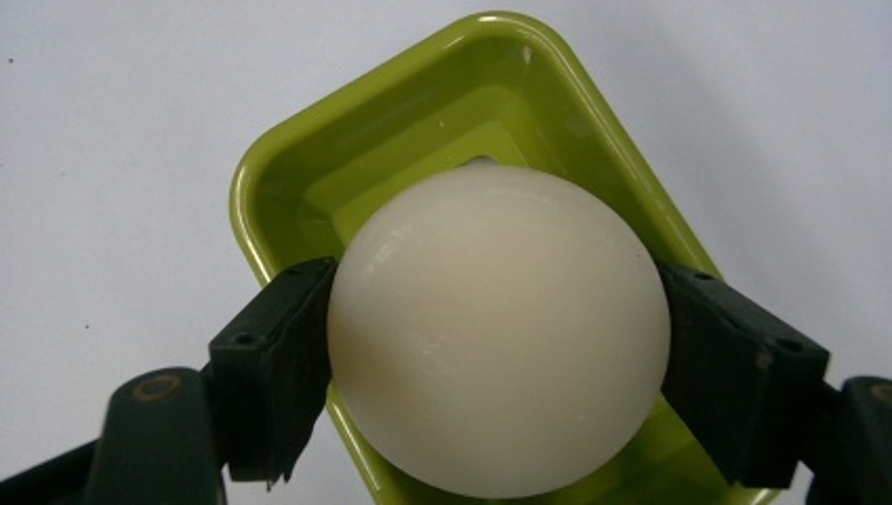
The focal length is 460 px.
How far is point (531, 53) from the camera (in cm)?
11.0
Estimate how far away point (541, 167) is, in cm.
12.9
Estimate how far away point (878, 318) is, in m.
0.130
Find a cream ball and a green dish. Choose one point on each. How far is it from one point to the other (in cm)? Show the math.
Cream ball: at (499, 312), depth ≈ 7.1 cm
Green dish: at (487, 93), depth ≈ 12.6 cm
Gap across the image ≈ 5.3 cm
Depth gap = 12.6 - 7.1 = 5.5 cm
Total distance = √(gap across the image² + depth gap²) = √(5.3² + 5.5²) = 7.6 cm
